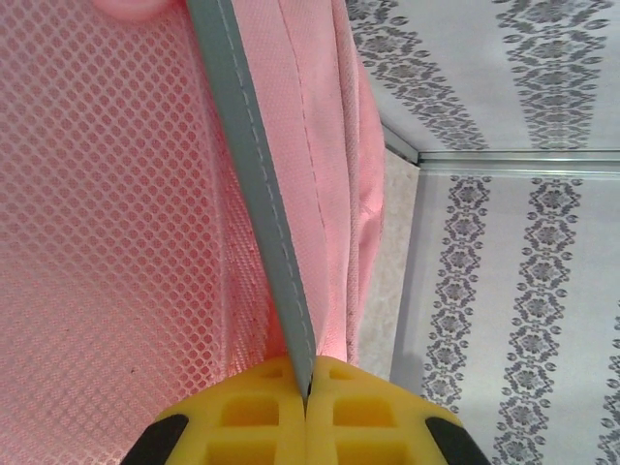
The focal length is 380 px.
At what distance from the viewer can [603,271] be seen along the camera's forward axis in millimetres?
574

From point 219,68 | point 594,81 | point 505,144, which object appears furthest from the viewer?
point 505,144

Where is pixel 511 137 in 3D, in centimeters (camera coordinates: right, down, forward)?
(31.0, -14.7, 56.5)

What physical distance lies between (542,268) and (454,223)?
0.161m

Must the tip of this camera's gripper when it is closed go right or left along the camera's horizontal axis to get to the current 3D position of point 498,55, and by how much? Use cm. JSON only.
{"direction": "right", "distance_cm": 17.7}

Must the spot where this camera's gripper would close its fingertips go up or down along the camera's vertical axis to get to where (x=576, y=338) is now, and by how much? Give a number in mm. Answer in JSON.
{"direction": "down", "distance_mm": 126}

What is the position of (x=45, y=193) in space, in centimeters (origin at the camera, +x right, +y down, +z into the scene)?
(-5.9, -1.0, 8.7)

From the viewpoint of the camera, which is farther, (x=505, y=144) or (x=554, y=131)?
(x=505, y=144)

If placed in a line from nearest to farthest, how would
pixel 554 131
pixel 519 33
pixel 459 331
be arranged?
pixel 519 33
pixel 554 131
pixel 459 331

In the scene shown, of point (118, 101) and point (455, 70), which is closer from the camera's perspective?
point (118, 101)

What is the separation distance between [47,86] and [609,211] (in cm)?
71.7

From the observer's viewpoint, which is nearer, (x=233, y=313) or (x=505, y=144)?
(x=233, y=313)

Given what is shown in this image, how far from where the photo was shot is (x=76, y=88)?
8.4 cm

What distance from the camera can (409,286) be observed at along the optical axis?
74.3 centimetres

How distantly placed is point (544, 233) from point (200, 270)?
2.202ft

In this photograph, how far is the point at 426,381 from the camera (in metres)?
0.712

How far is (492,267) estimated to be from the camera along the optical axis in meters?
0.663

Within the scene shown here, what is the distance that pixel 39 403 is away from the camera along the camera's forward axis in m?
0.094

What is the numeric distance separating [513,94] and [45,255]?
1.559 feet

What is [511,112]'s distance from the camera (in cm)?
47.5

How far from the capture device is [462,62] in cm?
36.5

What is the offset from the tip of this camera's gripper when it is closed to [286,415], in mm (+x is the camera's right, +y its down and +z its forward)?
(-4, -4, -29)

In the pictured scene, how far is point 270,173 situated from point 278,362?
0.138ft

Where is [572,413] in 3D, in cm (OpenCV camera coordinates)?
(41.7, 27.5, 58.5)

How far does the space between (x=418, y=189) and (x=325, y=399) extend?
2.360 ft

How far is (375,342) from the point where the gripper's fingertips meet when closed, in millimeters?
535

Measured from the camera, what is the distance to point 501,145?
0.614 metres
